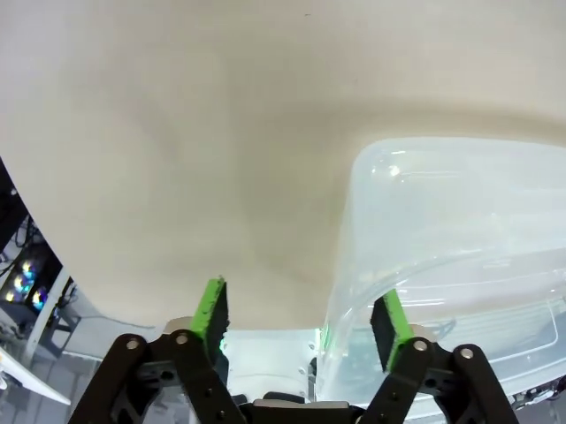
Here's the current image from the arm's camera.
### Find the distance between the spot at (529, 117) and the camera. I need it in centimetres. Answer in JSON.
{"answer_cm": 14.6}

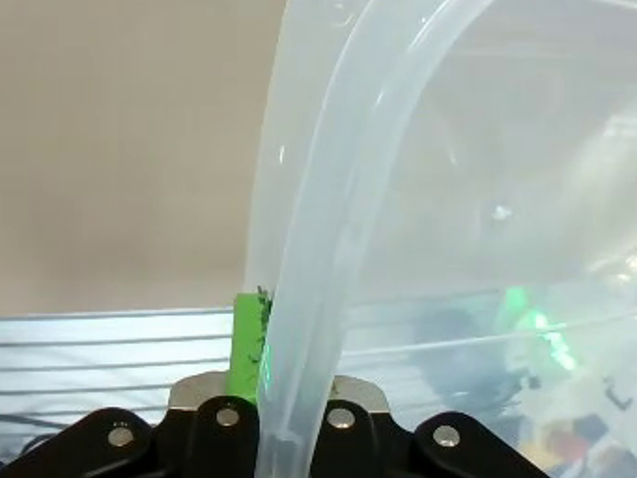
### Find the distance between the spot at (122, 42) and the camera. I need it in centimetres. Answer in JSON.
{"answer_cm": 32.4}

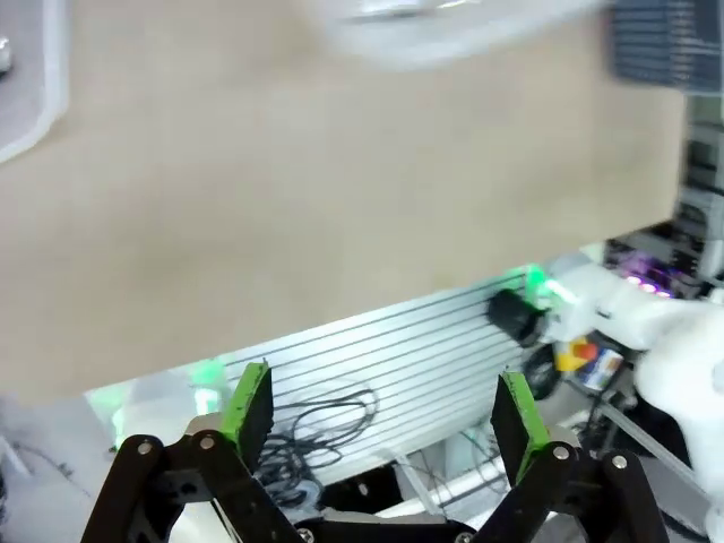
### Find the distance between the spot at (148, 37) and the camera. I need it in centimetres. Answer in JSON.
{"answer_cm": 29.5}

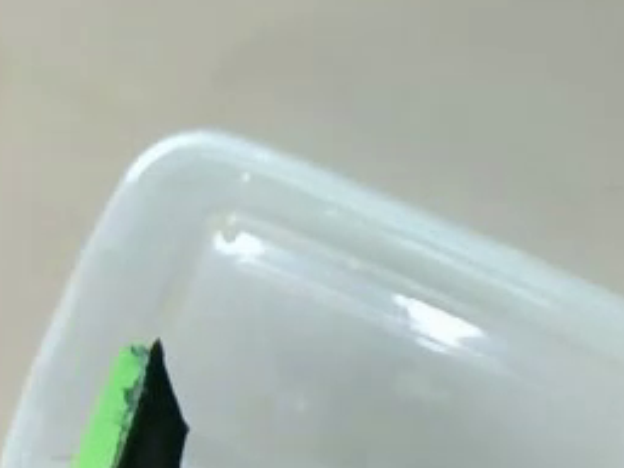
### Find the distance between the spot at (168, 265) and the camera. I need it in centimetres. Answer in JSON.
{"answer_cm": 45.6}

